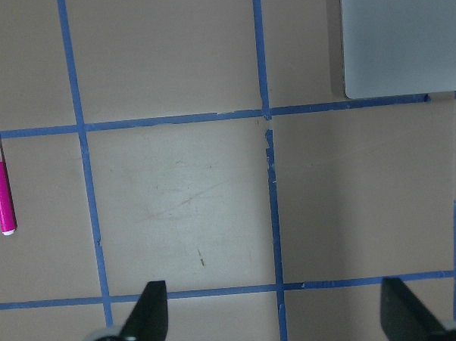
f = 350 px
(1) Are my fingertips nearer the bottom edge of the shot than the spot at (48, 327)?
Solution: no
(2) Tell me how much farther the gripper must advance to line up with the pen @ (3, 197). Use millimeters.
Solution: 298 mm
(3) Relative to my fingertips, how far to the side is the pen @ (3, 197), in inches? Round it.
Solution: left: 13 in
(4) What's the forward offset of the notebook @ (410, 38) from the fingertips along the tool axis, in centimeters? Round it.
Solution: 29 cm
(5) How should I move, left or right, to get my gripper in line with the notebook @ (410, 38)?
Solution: right
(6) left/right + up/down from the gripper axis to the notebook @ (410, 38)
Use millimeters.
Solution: right: 186 mm; up: 175 mm
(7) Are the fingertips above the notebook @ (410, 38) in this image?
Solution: no
